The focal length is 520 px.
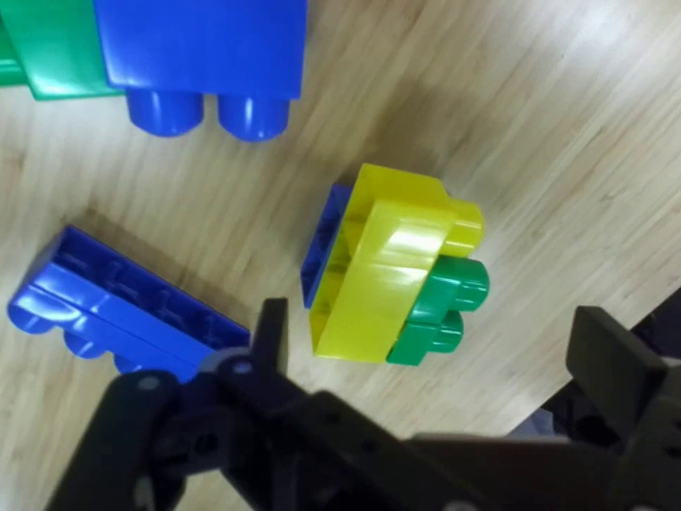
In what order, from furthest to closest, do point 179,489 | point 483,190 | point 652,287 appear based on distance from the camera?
1. point 652,287
2. point 483,190
3. point 179,489

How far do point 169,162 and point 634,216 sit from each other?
0.26 meters

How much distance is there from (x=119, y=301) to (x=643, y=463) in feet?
0.77

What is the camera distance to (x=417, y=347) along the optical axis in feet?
0.81

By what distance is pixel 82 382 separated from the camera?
0.33 metres

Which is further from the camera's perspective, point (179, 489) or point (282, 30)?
point (282, 30)

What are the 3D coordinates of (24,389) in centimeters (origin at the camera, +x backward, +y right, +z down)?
(-32.9, -20.0, 8.5)

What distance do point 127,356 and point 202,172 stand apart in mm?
107

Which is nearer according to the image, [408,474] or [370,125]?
[408,474]

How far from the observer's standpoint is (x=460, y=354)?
1.182 feet

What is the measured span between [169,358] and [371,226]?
0.15 metres

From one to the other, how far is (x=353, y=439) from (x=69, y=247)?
219mm

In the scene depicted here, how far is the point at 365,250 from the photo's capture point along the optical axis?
205 millimetres

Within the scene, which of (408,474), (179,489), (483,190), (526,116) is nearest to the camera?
(408,474)

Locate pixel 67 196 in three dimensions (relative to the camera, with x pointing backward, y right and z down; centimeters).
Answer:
(-25.0, -13.1, -2.8)

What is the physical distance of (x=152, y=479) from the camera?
3.68 inches

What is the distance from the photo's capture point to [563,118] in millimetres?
256

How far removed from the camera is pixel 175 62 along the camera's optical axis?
15.8cm

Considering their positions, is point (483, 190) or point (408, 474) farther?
point (483, 190)

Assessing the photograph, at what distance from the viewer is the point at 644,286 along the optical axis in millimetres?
338

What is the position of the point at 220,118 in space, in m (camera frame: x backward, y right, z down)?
(-0.182, -0.042, -0.048)

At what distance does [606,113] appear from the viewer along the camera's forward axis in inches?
10.10

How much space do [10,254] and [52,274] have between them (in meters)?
0.05
